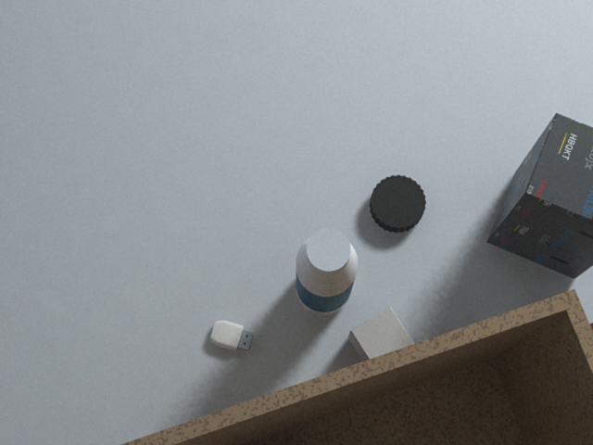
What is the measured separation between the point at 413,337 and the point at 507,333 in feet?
0.660

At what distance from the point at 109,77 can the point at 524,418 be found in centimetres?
44.1

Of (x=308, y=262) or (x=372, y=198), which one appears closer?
(x=308, y=262)

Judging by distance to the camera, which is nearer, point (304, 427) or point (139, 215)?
point (304, 427)

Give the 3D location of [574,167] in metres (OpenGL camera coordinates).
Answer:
(0.191, 0.038, -0.663)

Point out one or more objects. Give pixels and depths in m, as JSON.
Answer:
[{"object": "cube", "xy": [379, 336], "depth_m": 0.733}, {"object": "bottle", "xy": [325, 272], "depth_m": 0.653}]

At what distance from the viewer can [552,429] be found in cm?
65.7

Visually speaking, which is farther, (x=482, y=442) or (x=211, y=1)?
(x=211, y=1)

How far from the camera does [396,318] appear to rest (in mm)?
737

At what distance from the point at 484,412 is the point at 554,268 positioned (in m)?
0.130

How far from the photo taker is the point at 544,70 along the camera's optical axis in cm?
83.0

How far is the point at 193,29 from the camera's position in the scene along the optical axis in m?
0.841

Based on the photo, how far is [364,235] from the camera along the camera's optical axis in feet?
2.597

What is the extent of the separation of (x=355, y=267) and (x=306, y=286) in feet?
0.125

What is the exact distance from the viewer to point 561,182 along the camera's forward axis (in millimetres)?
660

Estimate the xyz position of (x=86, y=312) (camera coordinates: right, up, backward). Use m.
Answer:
(-0.168, -0.073, -0.775)

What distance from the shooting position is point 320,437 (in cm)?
74.5

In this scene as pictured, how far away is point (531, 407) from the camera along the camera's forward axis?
2.272 ft
